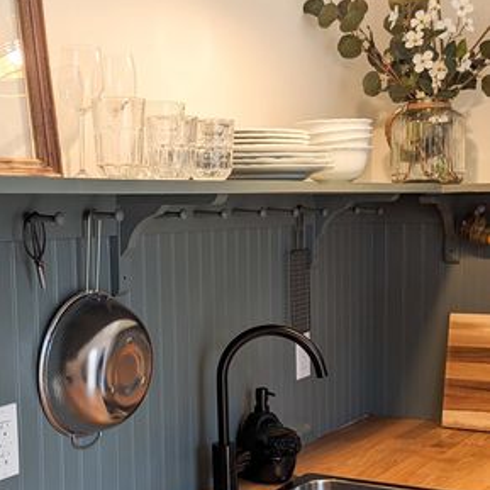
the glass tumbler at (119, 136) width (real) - 0.07 m
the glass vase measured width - 0.16 m
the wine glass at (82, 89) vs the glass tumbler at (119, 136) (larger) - the wine glass
